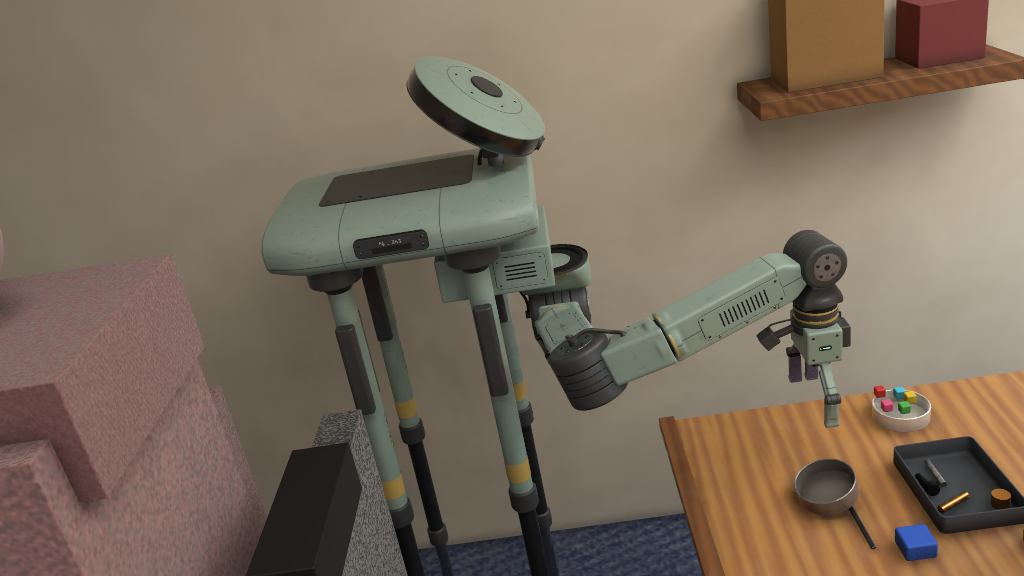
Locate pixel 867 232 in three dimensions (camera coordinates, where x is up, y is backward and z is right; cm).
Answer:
(13.7, -214.4, 87.9)

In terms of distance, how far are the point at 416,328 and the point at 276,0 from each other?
2.805 ft

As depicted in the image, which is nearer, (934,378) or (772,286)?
(772,286)

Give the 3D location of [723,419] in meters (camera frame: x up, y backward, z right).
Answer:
(-0.248, -1.633, 0.398)

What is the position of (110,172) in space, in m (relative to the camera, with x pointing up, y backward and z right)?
(0.274, -2.060, -0.954)

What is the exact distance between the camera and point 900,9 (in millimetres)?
1878

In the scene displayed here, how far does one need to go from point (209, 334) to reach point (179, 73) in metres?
0.67

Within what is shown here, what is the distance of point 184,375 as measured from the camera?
3.597ft

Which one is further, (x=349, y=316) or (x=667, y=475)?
(x=667, y=475)

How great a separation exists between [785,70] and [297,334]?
4.397 feet

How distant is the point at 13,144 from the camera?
202.9 centimetres

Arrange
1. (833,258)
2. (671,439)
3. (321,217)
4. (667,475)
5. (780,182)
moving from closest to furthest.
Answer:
(833,258), (321,217), (671,439), (780,182), (667,475)

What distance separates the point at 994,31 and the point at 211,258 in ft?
6.26

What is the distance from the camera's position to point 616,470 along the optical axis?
244.2cm

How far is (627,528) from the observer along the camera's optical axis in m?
2.49

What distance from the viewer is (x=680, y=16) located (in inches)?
75.66

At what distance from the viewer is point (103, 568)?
0.91 metres

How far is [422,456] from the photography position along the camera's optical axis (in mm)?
1921

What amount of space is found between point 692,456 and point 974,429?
1.572 ft

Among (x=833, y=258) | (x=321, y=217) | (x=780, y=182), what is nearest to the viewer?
(x=833, y=258)

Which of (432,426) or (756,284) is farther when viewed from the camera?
(432,426)

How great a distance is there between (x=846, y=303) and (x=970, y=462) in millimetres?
857

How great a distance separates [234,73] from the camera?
6.446ft
